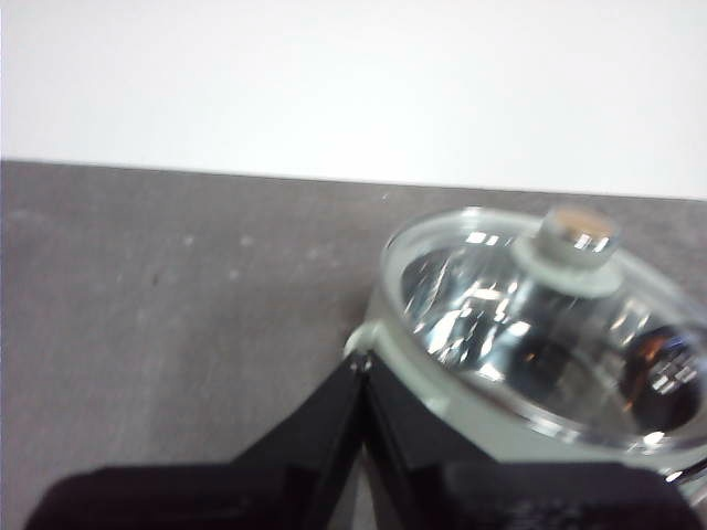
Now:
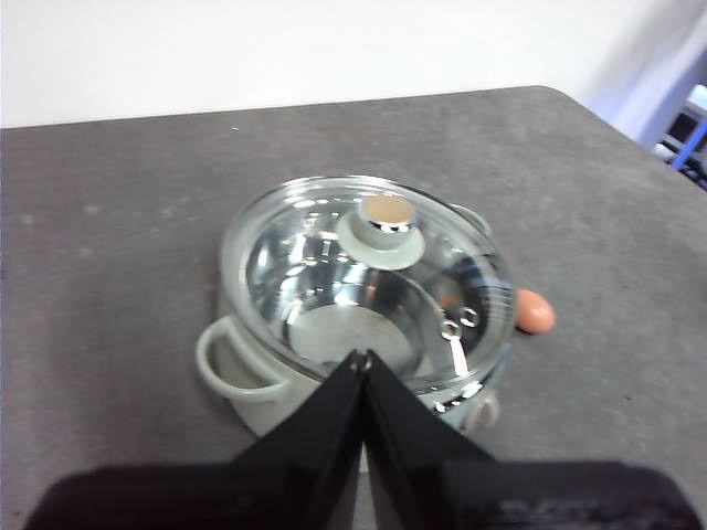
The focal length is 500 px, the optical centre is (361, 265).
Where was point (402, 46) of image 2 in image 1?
[560, 141]
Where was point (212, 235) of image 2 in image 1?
[353, 281]
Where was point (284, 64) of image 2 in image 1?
[440, 144]
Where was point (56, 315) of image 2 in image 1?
[196, 323]
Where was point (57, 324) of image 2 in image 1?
[195, 331]
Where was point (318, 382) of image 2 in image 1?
[485, 404]
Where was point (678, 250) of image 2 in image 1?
out of view
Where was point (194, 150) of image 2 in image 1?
[345, 209]
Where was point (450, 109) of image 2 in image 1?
[606, 208]
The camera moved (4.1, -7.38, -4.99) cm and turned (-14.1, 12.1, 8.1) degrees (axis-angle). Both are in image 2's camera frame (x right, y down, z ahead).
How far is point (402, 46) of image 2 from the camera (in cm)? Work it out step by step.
In image 1: (560, 141)
Lens distortion: small
Corrected for the turn = (560, 141) rotated by (14.1, -12.1, -8.1) degrees = (430, -11)
Disparity in y = -11 - 46 = -57 px
Pixels from centre = -11 - 265 = -276 px
Depth = (focal length * move down - pixels from centre * move ahead) / disparity = (500 * (-7.38) - (-276) * (-4.99)) / (-57) = (-3690 - 1377.24) / (-57) = -5067.24 / (-57) = 88.9 cm
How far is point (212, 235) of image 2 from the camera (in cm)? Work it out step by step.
In image 1: (353, 281)
Lens distortion: small
Corrected for the turn = (353, 281) rotated by (14.1, -12.1, -8.1) degrees = (237, 164)
Disparity in y = 164 - 235 = -71 px
Pixels from centre = 164 - 265 = -101 px
Depth = (focal length * move down - pixels from centre * move ahead) / disparity = (500 * (-7.38) - (-101) * (-4.99)) / (-71) = (-3690 - 503.99) / (-71) = -4193.99 / (-71) = 59.1 cm
